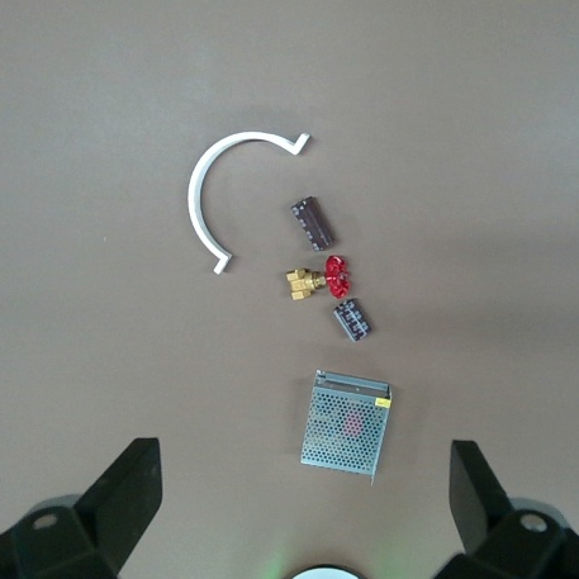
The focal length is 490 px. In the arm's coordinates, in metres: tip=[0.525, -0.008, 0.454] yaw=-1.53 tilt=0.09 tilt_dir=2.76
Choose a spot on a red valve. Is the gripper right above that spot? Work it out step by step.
Red valve: pixel (336, 275)
Going straight down, the gripper lands at: (340, 273)
Gap right in the picture ≈ -0.004 m
Gap up in the picture ≈ -0.003 m
Picture right, in the arm's axes = (cos(yaw), sin(yaw)) = (cos(-1.53), sin(-1.53)) = (0.041, -0.999)
Picture up, in the arm's axes = (-sin(yaw), cos(yaw)) = (0.999, 0.041)
Move = gap right × picture right + gap up × picture up = -0.004 × (0.041, -0.999) + (-0.003) × (0.999, 0.041) = (-0.003, 0.004) m
Goal = tip + move = (0.525, -0.008) + (-0.003, 0.004) = (0.522, -0.004) m
Distance to move = √((-0.003)² + 0.004²) = 0.005 m
Lined up (within 0.02 m)? 0.005 < 0.02, so yes
